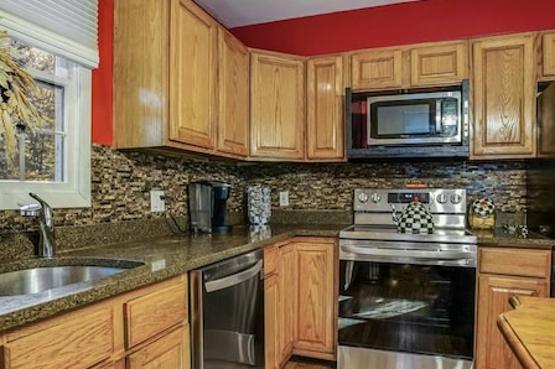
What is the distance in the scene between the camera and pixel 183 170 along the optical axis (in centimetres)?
252

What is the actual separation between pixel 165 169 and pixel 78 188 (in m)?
0.60

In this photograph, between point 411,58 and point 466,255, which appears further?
point 411,58

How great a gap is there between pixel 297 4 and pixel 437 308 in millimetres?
2349

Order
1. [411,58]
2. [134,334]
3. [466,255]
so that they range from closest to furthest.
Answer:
[134,334]
[466,255]
[411,58]

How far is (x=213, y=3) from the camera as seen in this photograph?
114 inches

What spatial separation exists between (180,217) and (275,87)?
1.15m

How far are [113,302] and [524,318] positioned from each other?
119 cm

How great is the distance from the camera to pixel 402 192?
2.84 metres

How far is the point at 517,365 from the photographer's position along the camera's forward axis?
85.4 inches

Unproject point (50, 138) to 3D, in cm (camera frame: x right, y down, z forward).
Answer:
(-103, -21, 177)

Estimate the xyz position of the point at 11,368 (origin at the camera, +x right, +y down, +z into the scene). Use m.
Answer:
(-0.59, 0.41, 0.85)

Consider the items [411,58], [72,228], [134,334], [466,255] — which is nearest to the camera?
[134,334]

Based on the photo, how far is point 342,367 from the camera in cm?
241

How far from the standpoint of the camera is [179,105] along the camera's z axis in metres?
1.97

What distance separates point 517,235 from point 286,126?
165 cm

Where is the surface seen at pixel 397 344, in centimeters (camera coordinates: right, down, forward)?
(72, 97, 230)

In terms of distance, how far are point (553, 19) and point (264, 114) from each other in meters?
2.06

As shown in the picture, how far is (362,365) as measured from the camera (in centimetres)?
237

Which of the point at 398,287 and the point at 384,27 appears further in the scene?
the point at 384,27

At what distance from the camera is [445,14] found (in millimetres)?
2820

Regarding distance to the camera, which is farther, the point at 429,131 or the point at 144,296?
the point at 429,131

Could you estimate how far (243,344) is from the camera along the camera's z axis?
1834 mm
